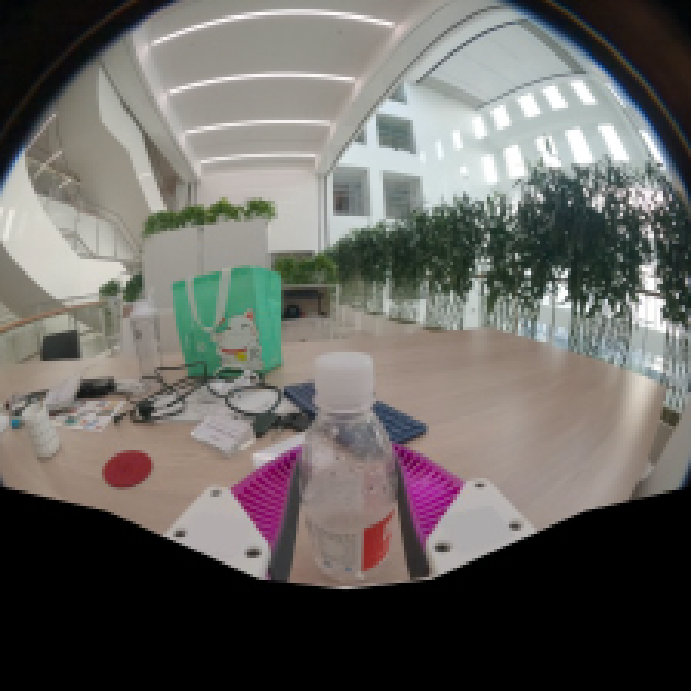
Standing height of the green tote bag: 24cm
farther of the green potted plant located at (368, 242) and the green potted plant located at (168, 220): the green potted plant located at (368, 242)
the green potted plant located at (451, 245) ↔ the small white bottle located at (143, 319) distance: 261cm
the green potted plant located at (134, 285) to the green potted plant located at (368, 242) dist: 341cm
